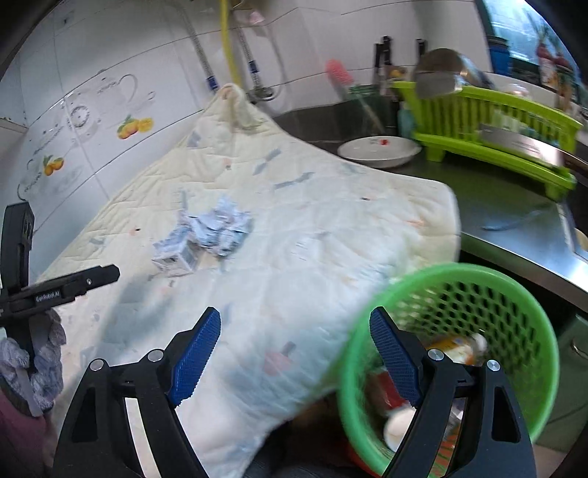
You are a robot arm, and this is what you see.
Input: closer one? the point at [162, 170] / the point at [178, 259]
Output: The point at [178, 259]
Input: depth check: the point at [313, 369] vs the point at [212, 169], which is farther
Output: The point at [212, 169]
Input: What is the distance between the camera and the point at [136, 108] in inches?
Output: 14.9 in
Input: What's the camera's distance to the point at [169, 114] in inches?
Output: 17.6 in
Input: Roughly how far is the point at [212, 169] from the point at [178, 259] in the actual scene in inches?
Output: 10.1 in
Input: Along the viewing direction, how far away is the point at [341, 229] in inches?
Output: 11.4 in
